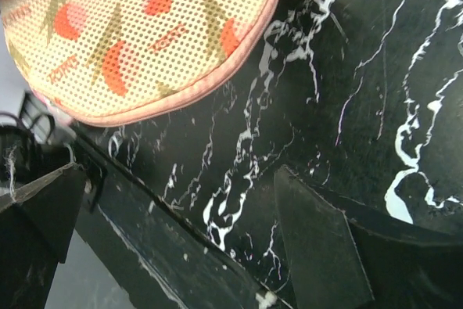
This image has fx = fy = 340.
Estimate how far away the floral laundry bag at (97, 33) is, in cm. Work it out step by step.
True span ≈ 15.4 cm
Opposite edges: (5, 33), (261, 33)
Apparent span = 261 - 5 = 256 px
Distance from the camera = focal length × true span / apparent span = 340 × 15.4 / 256 = 20.5 cm
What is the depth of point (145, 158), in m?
0.419
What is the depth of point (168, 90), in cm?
18.7
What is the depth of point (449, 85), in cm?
21.0
